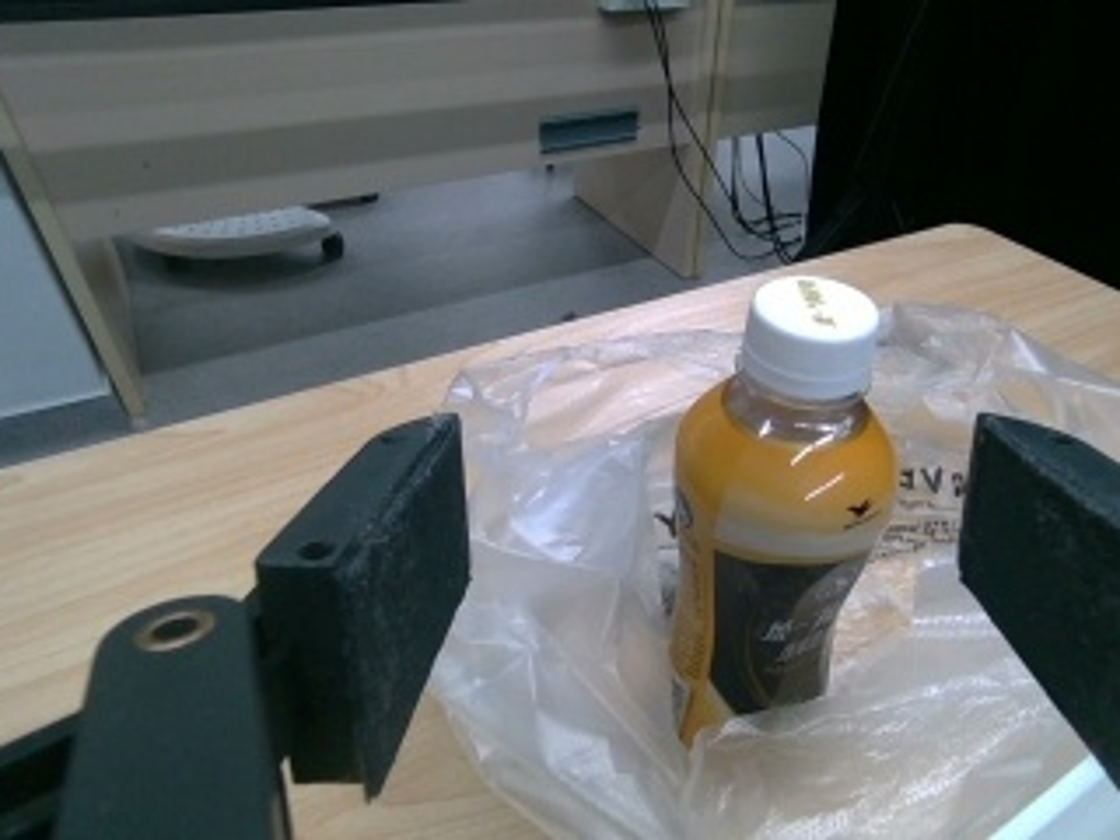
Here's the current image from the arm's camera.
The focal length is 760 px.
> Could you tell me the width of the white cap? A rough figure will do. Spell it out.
one inch
